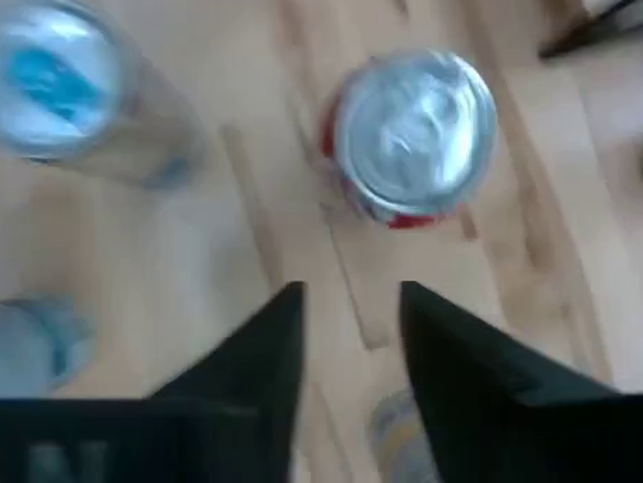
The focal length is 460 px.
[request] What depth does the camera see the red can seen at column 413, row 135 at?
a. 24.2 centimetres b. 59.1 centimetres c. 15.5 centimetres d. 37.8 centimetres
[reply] c
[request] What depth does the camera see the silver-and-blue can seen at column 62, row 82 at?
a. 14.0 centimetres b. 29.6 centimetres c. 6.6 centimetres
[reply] a
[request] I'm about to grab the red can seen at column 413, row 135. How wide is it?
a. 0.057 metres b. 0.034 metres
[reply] a
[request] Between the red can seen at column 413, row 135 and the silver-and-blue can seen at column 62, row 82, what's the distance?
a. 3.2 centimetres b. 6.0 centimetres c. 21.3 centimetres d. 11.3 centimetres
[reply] d
